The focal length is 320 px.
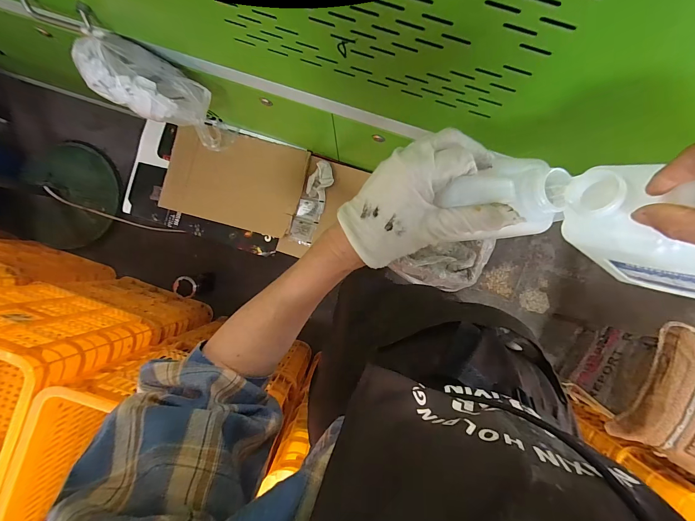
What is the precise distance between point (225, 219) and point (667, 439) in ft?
4.061

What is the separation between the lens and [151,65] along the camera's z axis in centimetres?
56.4

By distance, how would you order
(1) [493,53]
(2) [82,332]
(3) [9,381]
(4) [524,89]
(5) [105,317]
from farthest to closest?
1. (3) [9,381]
2. (5) [105,317]
3. (2) [82,332]
4. (4) [524,89]
5. (1) [493,53]

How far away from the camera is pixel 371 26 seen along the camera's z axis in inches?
12.50

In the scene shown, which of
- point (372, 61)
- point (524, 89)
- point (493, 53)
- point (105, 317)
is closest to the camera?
point (493, 53)

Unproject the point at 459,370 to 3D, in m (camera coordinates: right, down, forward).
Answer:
(0.114, 0.113, 0.323)

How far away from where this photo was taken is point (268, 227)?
100.8 cm

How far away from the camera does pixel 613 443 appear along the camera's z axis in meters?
0.991

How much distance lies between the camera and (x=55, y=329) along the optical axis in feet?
2.429

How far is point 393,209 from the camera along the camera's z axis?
22.6 centimetres

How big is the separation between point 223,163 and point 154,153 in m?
0.195

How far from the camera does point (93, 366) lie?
0.737m

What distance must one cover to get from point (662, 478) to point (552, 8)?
1.163m

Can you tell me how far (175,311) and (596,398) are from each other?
4.608 feet

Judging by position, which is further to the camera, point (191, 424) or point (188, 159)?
point (188, 159)

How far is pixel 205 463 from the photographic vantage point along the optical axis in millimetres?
207

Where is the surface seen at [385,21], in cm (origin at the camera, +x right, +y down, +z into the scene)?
(3.7, -22.9, 30.5)

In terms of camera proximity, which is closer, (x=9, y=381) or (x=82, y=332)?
(x=82, y=332)

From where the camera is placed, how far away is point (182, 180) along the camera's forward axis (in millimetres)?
910

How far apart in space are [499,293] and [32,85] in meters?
2.125

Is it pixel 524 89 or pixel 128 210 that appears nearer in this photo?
pixel 524 89

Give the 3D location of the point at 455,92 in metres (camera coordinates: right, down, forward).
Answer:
(0.129, -0.201, 0.379)

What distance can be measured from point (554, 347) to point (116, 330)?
61.19 inches
